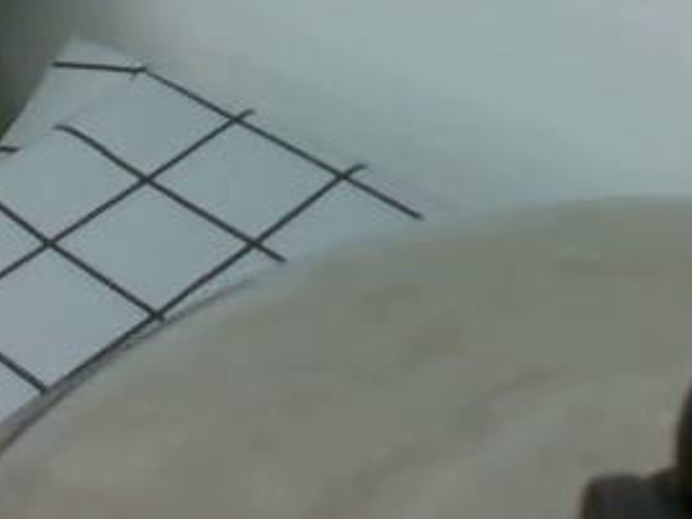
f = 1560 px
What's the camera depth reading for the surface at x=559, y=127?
45.1 centimeters
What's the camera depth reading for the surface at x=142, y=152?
47.7 centimeters
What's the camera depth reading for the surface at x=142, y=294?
43.1 centimeters
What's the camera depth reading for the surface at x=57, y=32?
59.0 centimeters
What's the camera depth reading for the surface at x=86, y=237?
44.9 centimeters
